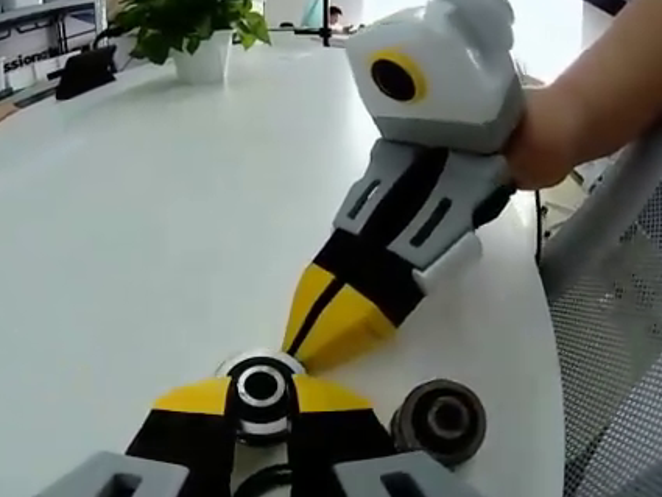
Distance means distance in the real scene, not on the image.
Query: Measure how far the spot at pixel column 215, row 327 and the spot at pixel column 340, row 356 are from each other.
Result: It comes to 6.8cm.
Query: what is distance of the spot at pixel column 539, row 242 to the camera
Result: Depth: 24.6cm.
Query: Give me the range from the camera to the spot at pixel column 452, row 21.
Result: 9.3cm.
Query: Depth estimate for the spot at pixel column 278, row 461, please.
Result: Somewhere near 11.6cm.
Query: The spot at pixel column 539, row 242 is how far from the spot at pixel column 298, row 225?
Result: Close to 20.9cm.
